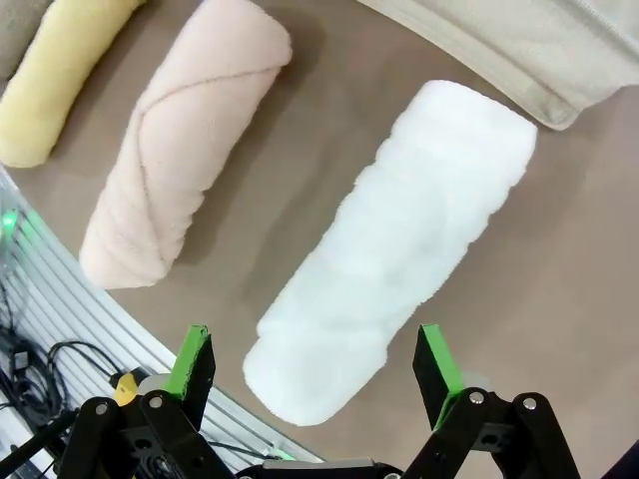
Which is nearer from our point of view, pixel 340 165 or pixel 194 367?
pixel 194 367

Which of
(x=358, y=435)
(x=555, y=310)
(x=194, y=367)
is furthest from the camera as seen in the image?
(x=358, y=435)

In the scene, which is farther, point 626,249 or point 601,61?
point 626,249

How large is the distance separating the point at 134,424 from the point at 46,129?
31.0 centimetres

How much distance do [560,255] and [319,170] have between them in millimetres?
193

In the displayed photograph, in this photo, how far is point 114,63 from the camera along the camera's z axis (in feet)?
0.89

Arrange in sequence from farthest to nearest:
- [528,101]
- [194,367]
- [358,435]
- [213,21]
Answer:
[358,435], [528,101], [213,21], [194,367]

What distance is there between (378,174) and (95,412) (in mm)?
165

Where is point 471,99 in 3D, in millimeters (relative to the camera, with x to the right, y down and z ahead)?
(77, -74, 162)

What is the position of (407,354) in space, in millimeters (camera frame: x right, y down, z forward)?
(66, 82, 259)

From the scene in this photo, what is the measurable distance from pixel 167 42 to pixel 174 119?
4.96 inches

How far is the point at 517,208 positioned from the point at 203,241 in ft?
0.78

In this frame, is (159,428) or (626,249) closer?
(159,428)

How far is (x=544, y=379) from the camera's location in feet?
0.80

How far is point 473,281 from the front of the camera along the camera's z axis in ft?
0.80

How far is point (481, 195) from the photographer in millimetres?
174

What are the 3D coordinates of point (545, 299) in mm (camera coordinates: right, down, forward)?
(172, 41, 237)

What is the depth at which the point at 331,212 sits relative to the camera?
255 mm

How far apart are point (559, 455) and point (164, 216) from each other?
233mm

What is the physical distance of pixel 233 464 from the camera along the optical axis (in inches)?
18.43

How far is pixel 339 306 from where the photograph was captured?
0.615 feet

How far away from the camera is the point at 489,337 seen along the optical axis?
0.813 ft

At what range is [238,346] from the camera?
0.920 ft
